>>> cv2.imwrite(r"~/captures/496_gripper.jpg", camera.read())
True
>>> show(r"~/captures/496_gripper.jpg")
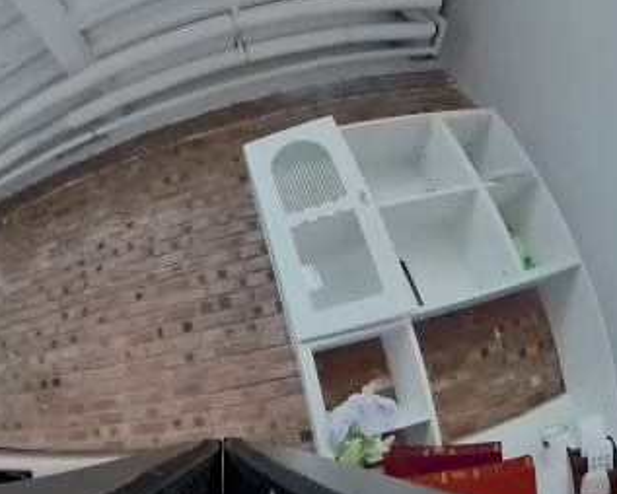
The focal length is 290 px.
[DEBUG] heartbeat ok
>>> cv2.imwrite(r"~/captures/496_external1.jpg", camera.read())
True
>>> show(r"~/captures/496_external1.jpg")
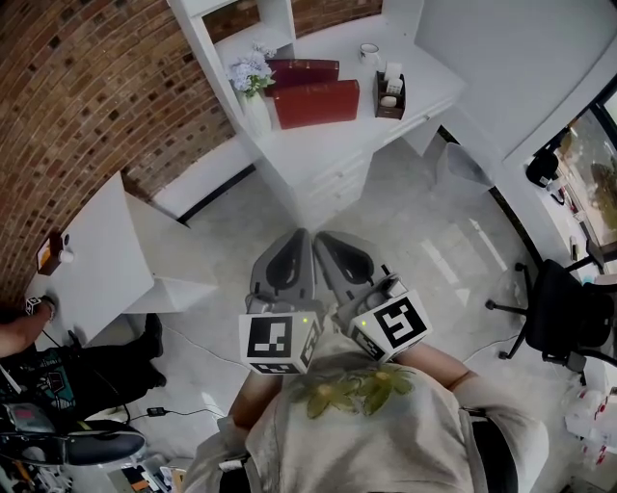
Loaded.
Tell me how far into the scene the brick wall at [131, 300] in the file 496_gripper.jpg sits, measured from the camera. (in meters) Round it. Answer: 1.03 metres
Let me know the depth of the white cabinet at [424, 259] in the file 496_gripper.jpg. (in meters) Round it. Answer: 1.09 metres
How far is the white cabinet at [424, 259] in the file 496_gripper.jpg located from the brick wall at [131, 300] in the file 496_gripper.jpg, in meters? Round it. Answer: 1.14 metres
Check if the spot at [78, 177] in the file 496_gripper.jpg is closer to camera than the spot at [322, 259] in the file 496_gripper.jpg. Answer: no
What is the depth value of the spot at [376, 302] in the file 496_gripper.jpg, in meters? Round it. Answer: 0.76 metres
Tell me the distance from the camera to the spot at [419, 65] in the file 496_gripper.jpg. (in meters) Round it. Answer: 1.68 metres
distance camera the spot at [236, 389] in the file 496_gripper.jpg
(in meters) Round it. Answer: 0.93 metres
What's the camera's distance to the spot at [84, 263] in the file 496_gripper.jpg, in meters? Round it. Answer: 1.08 metres
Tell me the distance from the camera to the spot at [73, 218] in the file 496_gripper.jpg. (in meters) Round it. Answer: 1.18 metres
